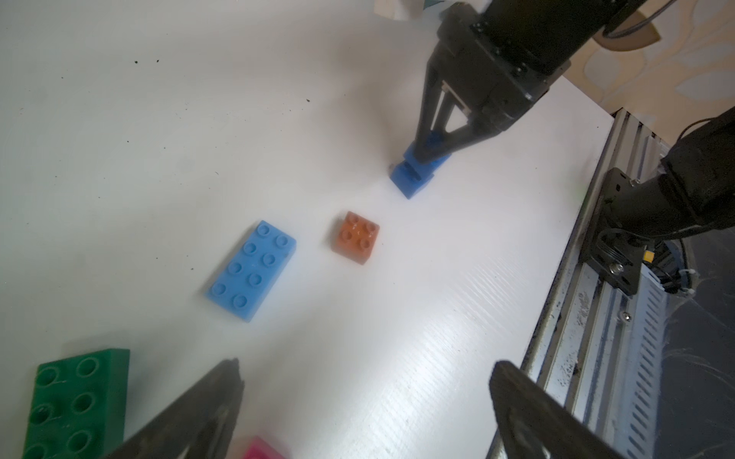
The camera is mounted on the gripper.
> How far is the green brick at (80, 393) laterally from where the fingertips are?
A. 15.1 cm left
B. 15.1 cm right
A.
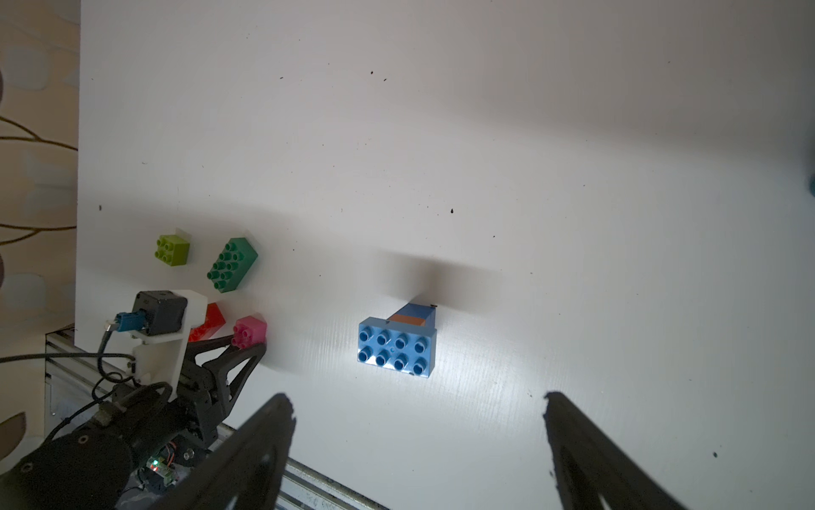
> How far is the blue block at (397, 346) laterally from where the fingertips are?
1.2 cm left
